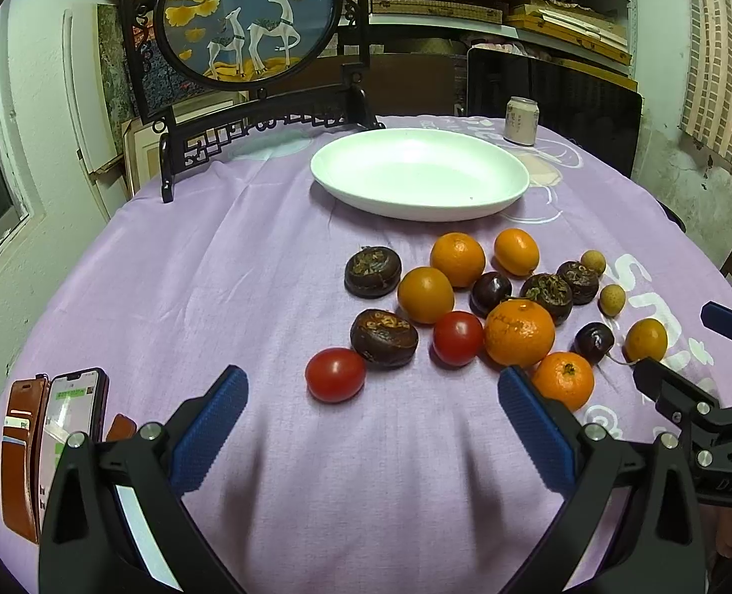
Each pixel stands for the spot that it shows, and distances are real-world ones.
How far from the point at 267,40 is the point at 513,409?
547mm

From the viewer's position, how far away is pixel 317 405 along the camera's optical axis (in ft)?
0.541

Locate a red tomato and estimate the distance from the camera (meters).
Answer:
(334, 374), 0.154 meters

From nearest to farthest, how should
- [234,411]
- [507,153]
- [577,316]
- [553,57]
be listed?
[234,411] → [577,316] → [507,153] → [553,57]

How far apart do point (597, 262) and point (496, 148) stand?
22.7cm

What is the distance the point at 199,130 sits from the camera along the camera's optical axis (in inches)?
15.54

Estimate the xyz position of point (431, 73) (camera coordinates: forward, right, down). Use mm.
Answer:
(938, 252, -857)

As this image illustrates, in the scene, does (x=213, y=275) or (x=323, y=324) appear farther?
(x=213, y=275)

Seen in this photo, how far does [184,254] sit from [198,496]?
0.233 m

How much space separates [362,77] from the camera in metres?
0.463

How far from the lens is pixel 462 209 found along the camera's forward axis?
243 mm

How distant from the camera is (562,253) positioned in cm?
24.9

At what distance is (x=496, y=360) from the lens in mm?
166

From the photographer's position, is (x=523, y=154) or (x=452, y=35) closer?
(x=523, y=154)

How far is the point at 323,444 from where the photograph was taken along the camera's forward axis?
0.486ft

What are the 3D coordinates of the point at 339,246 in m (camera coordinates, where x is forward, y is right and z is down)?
(0.265, -0.023, -0.044)

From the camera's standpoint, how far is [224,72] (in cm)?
34.6

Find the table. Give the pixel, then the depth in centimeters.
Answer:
[181, 272], 25.2 centimeters

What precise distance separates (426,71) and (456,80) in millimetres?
128
